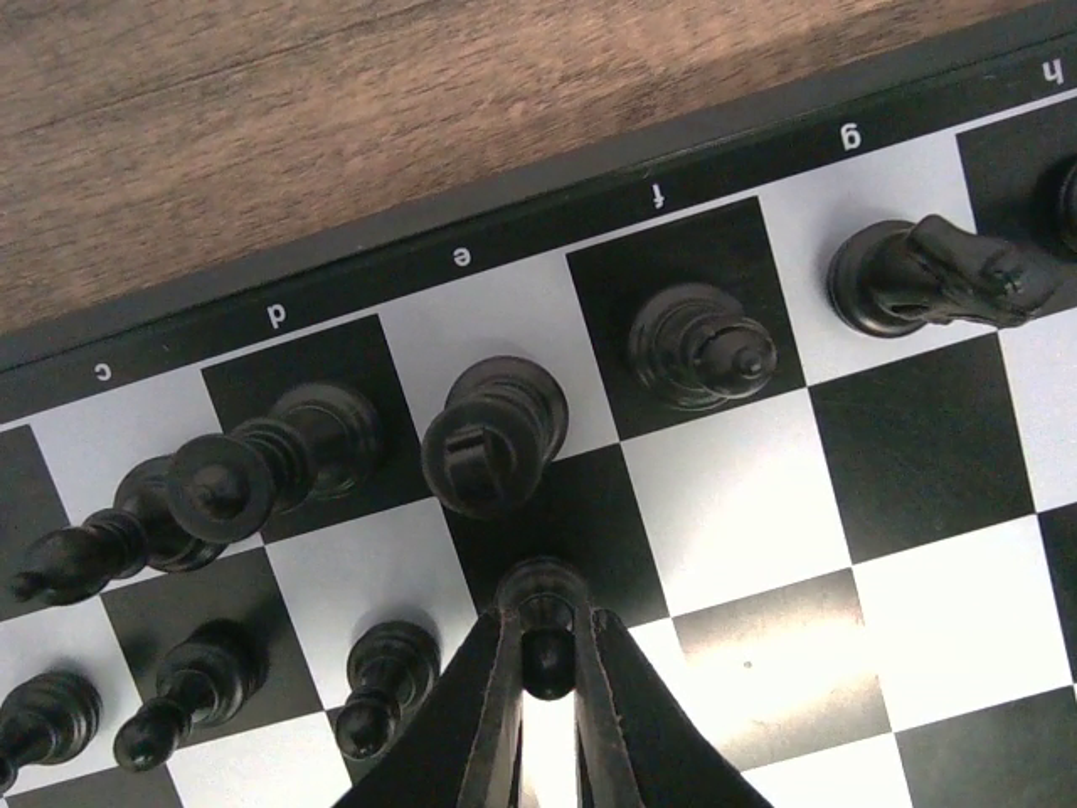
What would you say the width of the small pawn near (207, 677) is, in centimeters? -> 1.2 cm
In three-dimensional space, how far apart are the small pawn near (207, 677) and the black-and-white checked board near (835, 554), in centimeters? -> 10.6 cm
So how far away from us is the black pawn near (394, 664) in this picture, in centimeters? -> 10.6 cm
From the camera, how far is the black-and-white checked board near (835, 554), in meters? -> 0.110 m
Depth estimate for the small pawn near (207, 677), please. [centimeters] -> 10.7 cm
